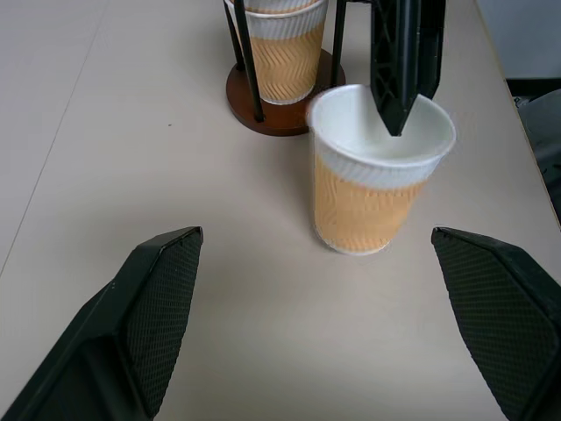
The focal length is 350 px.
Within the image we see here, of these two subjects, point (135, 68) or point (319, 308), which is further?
point (135, 68)

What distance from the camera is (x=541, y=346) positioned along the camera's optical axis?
0.199 ft

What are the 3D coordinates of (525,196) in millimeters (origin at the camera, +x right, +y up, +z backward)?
(177, 12, -246)

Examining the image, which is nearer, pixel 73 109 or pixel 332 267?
pixel 332 267

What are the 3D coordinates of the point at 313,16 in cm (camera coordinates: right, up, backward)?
(2.0, 12.2, -21.2)

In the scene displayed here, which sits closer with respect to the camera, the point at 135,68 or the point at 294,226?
the point at 294,226

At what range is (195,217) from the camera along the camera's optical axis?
250mm

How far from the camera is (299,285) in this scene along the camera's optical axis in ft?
0.735

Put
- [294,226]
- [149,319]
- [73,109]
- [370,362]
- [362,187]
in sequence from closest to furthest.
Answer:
[149,319] → [362,187] → [370,362] → [294,226] → [73,109]

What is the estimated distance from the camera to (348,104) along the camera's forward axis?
0.177 meters

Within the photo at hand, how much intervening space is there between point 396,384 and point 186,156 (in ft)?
0.715

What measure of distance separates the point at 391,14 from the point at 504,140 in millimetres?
187

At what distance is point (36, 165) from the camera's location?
282 millimetres

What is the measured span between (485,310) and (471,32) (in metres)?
0.338

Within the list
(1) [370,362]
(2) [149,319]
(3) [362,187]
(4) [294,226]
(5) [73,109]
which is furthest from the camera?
(5) [73,109]

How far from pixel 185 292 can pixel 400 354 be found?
16.1 cm

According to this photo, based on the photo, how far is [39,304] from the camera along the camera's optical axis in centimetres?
22.9

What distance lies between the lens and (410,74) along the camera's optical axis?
0.145m

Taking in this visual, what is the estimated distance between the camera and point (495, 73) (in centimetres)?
29.9

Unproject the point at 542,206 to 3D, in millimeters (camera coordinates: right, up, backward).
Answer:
(185, 4, -241)

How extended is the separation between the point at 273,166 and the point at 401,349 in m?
0.155

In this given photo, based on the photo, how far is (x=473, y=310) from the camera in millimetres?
83
